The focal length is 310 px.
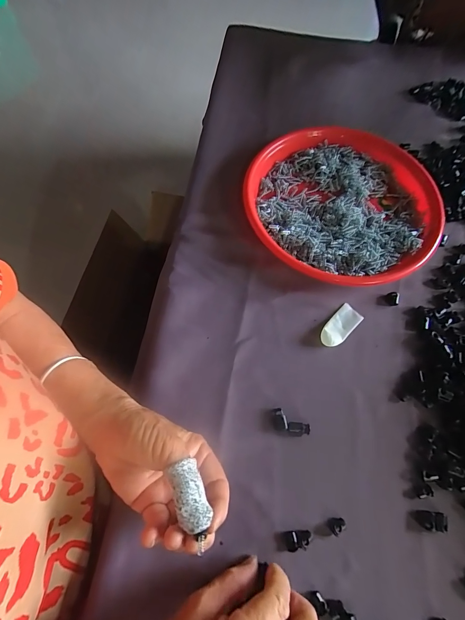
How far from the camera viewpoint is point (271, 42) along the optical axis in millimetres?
543

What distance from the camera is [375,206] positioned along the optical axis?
15.52 inches

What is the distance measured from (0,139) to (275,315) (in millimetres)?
2069

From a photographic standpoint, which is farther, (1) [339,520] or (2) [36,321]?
(2) [36,321]

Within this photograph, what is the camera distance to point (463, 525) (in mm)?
272

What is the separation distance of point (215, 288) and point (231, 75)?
43.0cm

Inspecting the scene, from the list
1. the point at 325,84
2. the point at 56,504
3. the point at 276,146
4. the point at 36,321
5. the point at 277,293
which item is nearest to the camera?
the point at 56,504

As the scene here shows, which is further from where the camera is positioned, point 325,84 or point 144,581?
point 325,84

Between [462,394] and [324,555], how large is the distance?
0.643ft

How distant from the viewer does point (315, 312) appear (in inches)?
13.60

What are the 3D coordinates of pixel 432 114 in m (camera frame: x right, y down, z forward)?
(0.299, -0.292, 0.461)

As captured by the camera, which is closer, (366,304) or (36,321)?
(36,321)

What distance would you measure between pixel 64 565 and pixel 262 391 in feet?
0.735

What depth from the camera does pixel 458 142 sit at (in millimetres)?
439

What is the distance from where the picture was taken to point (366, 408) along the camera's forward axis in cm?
30.9

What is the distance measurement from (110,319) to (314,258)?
2.045ft

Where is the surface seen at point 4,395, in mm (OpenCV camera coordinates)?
(-143, 53, 194)

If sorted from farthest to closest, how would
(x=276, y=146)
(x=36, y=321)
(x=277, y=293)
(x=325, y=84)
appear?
(x=325, y=84) → (x=276, y=146) → (x=277, y=293) → (x=36, y=321)

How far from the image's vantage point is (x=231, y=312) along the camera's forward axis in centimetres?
34.3

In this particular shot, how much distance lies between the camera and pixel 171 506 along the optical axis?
9.67 inches

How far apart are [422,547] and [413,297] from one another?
0.789 feet

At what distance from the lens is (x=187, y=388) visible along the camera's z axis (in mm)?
311

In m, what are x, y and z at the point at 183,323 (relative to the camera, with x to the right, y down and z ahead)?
(-0.054, 0.015, 0.340)
